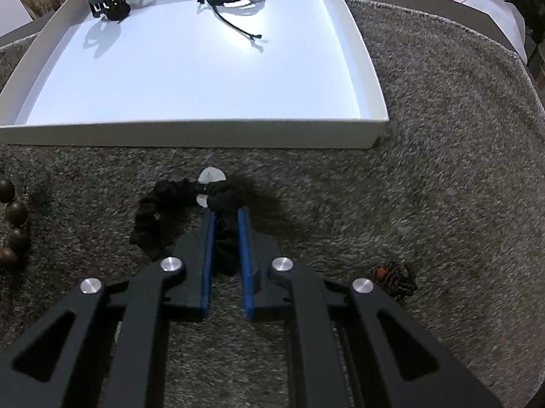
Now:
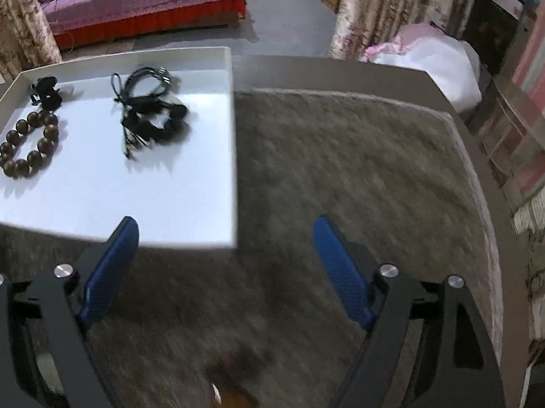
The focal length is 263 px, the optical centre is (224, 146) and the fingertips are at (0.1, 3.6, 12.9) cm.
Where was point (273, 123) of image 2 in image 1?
[373, 26]
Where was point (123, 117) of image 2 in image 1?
[214, 13]
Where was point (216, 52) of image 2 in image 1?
out of view
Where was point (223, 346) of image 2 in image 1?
[371, 261]
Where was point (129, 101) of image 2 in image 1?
[218, 0]
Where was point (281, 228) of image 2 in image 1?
[408, 120]
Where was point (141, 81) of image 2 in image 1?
out of view
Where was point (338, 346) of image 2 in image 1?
[471, 259]
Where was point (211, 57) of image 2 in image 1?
out of view
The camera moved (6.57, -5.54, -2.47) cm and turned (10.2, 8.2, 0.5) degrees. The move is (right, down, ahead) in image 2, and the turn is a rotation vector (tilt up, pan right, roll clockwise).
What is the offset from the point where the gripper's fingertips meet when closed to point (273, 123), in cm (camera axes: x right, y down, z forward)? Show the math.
In image 1: (373, 26)
Lens distortion: too large to triangulate
Depth by eye: about 27.4 cm
Right of the camera = (x - centre x) * depth / focal length = (273 - 224) * 27.4 / 263 = 5.1 cm
Down from the camera = (y - centre y) * depth / focal length = (123 - 146) * 27.4 / 263 = -2.4 cm
Offset = (right, down, depth) - fingertips = (5.1, -2.4, 27.4) - (0.1, 3.6, 12.9) = (5.0, -6.0, 14.5) cm
Would the fingertips close on that exact spot? no
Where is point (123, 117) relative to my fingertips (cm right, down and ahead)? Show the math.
In image 1: (214, 13)
Lens distortion: too large to triangulate
Depth by eye: about 26.0 cm
Right of the camera: about -10.6 cm
Down from the camera: about -3.0 cm
Offset = (right, down, depth) - fingertips = (-10.6, -3.0, 26.0) - (0.1, 3.6, 12.9) = (-10.7, -6.6, 13.1) cm
Would the fingertips close on that exact spot? no
